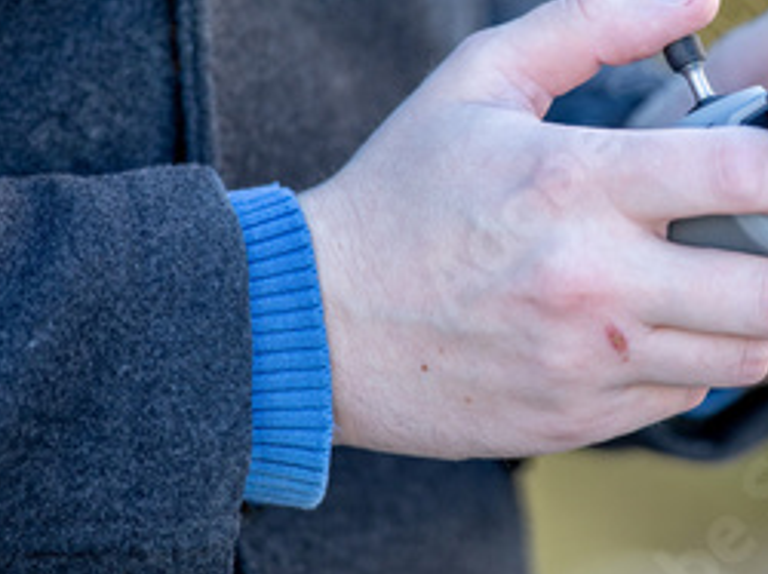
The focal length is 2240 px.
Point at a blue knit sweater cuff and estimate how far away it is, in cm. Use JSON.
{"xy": [287, 354], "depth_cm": 55.7}
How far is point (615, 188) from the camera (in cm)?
53.6
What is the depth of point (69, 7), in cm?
60.2
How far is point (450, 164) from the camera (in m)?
0.545
